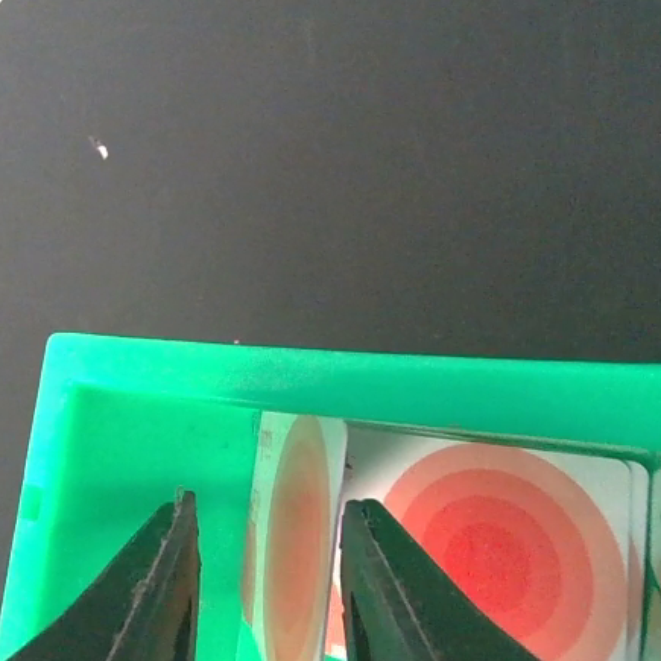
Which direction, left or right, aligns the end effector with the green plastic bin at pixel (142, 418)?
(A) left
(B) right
A

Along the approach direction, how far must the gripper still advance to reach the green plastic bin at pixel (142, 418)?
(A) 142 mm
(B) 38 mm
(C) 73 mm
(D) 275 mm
B

